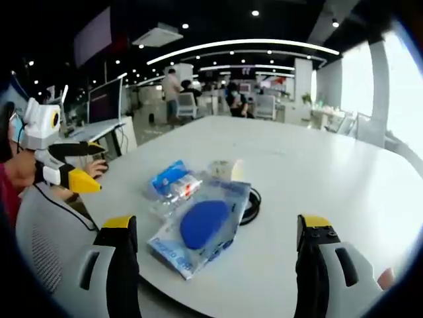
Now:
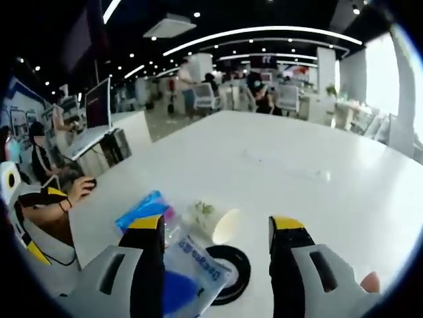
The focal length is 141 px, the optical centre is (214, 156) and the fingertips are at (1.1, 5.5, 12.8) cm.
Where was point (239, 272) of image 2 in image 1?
[251, 202]
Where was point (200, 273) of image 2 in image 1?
[230, 195]
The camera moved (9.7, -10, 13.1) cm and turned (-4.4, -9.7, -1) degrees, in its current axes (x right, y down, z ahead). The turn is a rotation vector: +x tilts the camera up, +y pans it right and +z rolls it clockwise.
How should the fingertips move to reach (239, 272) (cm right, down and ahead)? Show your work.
Same point in image 1: (251, 202)
Lens distortion: too large to triangulate
Depth by eye ≈ 16.5 cm
Right of the camera ≈ 4.0 cm
Down from the camera ≈ 18.5 cm
From the fingertips = (right, down, depth) − fingertips = (4.0, 18.5, 16.5) − (1.1, 5.5, 12.8) = (2.9, 13.0, 3.7) cm
Between the fingers? no
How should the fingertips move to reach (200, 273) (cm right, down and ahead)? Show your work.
Same point in image 1: (230, 195)
Lens distortion: too large to triangulate
Depth by eye ≈ 14.3 cm
Right of the camera ≈ -1.9 cm
Down from the camera ≈ 16.2 cm
From the fingertips = (right, down, depth) − fingertips = (-1.9, 16.2, 14.3) − (1.1, 5.5, 12.8) = (-3.0, 10.7, 1.5) cm
Between the fingers? no
